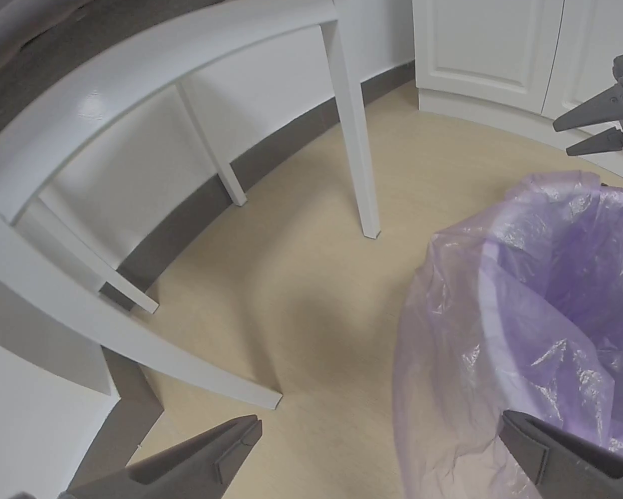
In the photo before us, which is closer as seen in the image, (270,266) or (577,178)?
(577,178)

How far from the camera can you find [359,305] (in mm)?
397

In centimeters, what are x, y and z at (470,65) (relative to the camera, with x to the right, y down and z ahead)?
(40.7, -54.6, 57.3)

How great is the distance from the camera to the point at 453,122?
70.9 centimetres

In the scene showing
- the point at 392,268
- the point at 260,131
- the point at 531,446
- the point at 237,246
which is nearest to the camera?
the point at 531,446

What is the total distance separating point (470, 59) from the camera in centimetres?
56.0

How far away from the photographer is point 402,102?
885 mm

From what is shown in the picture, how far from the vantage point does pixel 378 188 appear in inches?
22.67

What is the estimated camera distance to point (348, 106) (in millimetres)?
309

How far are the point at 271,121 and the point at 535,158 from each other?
0.716m

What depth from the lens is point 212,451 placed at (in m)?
0.064

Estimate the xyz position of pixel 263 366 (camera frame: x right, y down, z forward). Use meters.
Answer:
(-0.080, 0.177, 0.379)

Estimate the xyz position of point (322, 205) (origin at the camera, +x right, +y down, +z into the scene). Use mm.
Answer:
(23, -98, 585)

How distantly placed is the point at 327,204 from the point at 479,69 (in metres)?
0.584

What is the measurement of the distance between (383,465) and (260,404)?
17.4 cm

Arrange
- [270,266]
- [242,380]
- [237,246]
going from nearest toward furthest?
[242,380] < [270,266] < [237,246]

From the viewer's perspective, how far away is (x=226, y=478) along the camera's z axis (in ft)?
0.218

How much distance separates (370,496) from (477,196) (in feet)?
1.873

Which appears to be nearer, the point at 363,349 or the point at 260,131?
the point at 363,349

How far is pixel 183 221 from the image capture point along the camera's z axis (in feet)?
2.013

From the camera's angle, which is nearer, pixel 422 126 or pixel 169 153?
pixel 169 153

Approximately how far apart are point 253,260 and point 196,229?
214mm

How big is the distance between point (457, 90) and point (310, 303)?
0.757 metres
